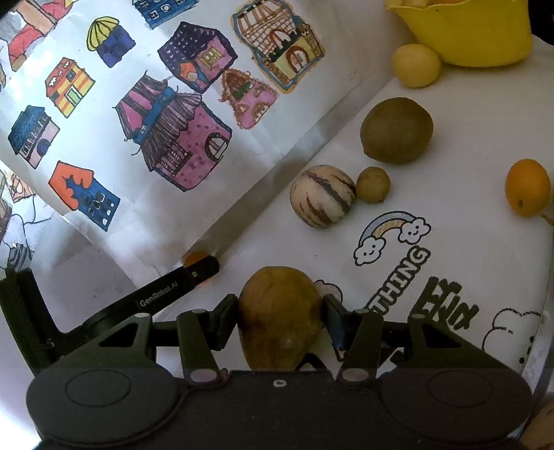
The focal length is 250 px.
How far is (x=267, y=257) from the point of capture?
238 mm

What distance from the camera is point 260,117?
23.0 cm

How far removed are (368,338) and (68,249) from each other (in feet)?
0.909

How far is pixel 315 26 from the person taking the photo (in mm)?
212

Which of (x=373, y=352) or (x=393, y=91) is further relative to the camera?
(x=393, y=91)

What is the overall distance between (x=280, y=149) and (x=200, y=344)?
8.76 inches

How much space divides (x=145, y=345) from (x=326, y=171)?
0.170 m

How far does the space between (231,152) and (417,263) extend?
0.187 m

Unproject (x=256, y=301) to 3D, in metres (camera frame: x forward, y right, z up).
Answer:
(0.122, -0.011, -0.030)

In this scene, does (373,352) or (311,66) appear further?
(311,66)

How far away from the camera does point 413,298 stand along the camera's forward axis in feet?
0.452

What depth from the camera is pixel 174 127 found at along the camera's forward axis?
204 millimetres

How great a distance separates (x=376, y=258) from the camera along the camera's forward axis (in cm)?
17.0

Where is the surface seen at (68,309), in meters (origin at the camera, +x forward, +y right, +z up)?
(0.222, -0.249, -0.085)

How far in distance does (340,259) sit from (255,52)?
20.6 centimetres

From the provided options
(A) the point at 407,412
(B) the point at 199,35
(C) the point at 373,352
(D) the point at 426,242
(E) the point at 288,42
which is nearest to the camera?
(A) the point at 407,412

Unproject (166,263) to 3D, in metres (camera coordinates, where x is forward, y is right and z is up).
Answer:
(0.239, -0.112, -0.024)

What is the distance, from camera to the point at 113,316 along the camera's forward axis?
0.139 m

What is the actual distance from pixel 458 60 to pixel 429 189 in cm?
19.8

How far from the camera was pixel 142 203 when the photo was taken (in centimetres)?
22.0

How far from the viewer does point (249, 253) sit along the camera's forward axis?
0.841ft

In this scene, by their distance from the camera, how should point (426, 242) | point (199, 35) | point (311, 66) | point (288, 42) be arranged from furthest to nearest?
point (311, 66), point (288, 42), point (199, 35), point (426, 242)

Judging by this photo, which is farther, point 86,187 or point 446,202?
point 86,187
